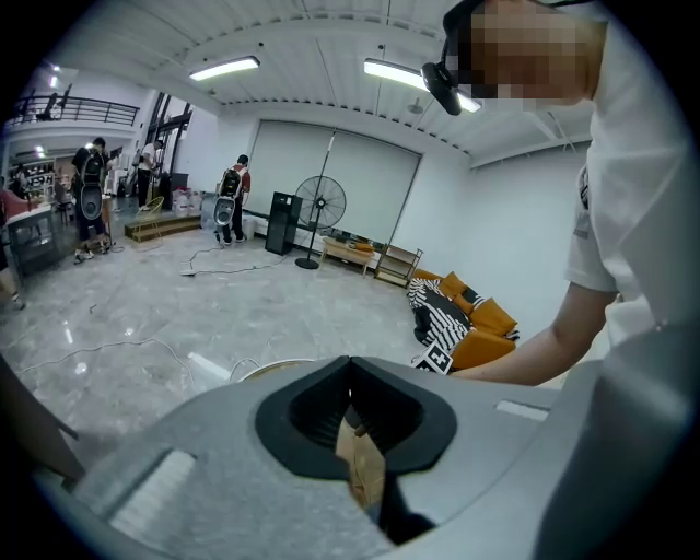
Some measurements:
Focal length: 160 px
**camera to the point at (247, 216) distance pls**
About 3.23 m.

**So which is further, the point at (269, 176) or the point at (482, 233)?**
The point at (269, 176).

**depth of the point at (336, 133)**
About 2.71 m.

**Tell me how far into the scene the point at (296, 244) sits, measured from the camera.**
About 3.45 m.

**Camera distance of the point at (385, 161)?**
About 2.85 m.

